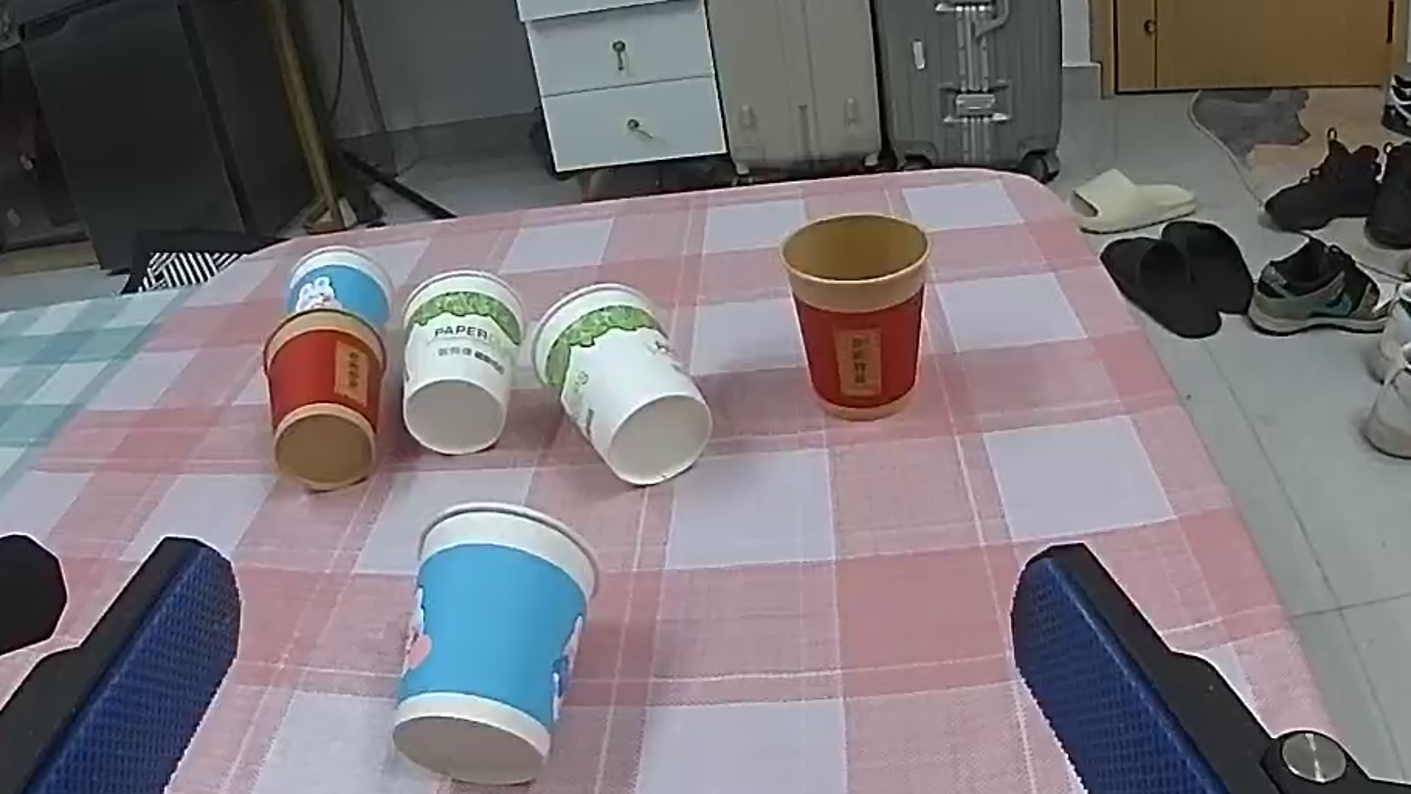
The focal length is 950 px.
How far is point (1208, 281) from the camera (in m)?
1.295
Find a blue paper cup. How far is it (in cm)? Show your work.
Position in the image: (507, 580)
Edge pixels: (409, 630), (572, 657)
Size in pixels = sqrt((572 - 409)^2 + (657 - 630)^2) = 165 px
Real size: about 5.8 cm
Distance = focal length * real size / size in pixels = 950 * 5.8 / 165 = 33.4 cm
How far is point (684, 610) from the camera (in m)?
0.378
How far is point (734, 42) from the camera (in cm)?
174.1
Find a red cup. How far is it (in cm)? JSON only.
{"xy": [870, 321], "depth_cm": 43.7}
